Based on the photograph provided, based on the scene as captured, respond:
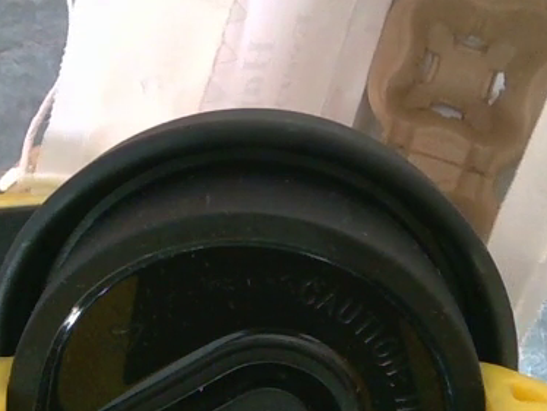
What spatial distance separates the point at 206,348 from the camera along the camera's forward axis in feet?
0.266

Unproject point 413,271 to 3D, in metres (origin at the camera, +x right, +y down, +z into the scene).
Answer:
(0.018, 0.009, 0.077)

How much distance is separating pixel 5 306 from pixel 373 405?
0.061 meters

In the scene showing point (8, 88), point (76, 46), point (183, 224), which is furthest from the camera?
point (8, 88)

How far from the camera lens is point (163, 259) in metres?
0.077

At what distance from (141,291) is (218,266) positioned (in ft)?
0.037

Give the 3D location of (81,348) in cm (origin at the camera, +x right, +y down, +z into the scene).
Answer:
(-2.7, 2.0, 8.0)

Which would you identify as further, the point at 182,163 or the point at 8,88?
the point at 8,88

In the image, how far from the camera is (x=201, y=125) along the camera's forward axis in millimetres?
85

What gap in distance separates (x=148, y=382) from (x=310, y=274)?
2.8cm

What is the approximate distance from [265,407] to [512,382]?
1.44 inches

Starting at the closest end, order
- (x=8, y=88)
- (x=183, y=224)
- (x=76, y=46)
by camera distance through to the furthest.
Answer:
(x=183, y=224) < (x=76, y=46) < (x=8, y=88)

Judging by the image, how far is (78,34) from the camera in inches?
6.71

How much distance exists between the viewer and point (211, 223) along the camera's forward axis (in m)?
0.074

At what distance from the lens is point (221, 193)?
3.11 inches

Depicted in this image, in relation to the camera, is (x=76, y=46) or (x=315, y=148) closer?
(x=315, y=148)

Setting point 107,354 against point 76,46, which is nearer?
point 107,354

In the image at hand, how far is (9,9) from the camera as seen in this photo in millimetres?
535

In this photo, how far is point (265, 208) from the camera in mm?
75

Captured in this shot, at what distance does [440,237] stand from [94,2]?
0.433ft

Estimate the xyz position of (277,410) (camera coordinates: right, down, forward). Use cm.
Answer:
(0.0, 2.9, 8.3)

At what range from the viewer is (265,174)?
85 millimetres

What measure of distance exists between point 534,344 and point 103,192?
356 millimetres
